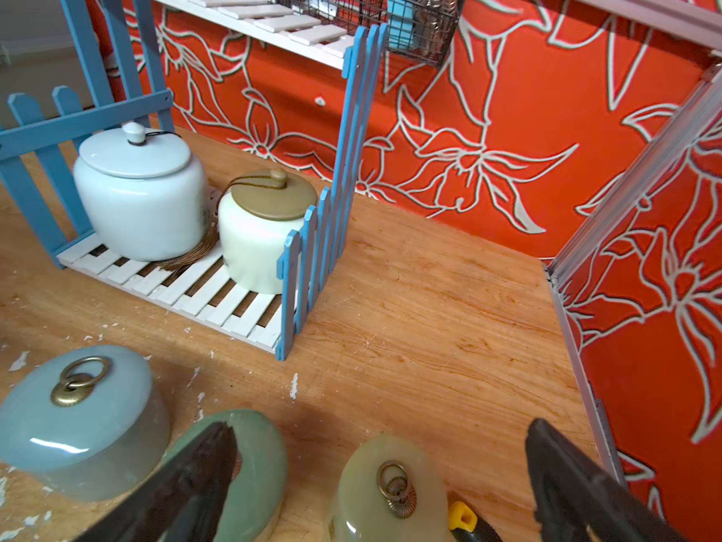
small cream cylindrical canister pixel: (389, 483)
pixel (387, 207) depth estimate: 25 inches
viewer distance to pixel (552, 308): 21 inches
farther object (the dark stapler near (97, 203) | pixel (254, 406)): Not visible
